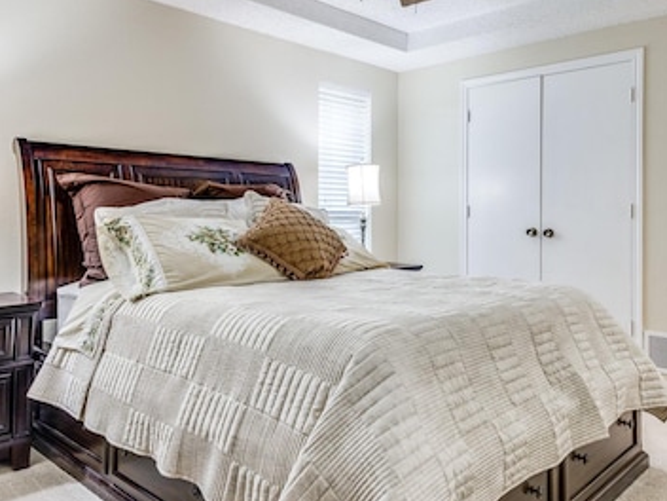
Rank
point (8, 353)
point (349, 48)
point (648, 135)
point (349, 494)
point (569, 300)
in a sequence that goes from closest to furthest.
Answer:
point (349, 494) → point (569, 300) → point (8, 353) → point (648, 135) → point (349, 48)

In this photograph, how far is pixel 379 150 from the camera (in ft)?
16.6

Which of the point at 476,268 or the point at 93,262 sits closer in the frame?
the point at 93,262

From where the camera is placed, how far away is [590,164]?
3963 millimetres

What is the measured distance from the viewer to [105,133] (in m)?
3.40

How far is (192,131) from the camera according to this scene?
3.78m

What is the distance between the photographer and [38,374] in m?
2.61

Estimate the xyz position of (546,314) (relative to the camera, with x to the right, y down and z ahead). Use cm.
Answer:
(77, 23, 206)

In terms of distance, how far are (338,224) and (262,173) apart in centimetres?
98

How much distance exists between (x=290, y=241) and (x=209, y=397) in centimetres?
107

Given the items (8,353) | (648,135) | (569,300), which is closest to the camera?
(569,300)

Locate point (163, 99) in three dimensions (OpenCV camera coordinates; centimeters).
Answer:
(-104, -94, 364)

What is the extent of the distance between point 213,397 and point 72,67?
91.8 inches

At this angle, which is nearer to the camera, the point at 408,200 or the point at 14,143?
the point at 14,143

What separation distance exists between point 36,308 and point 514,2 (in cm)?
345

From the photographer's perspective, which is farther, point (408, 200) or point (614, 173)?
point (408, 200)

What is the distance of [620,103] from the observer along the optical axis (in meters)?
3.77

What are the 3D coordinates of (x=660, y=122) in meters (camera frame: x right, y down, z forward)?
(2.14, -0.84, 3.61)

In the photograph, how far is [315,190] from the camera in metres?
4.53

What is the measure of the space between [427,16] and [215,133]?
177 cm

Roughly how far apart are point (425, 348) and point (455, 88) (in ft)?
12.0

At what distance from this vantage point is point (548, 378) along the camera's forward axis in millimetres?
1896

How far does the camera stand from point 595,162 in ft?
12.9
